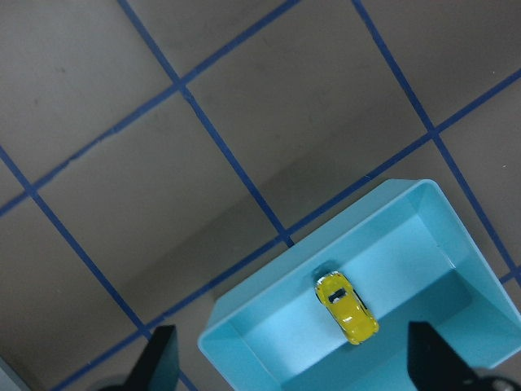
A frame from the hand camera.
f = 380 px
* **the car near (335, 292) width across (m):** 0.043
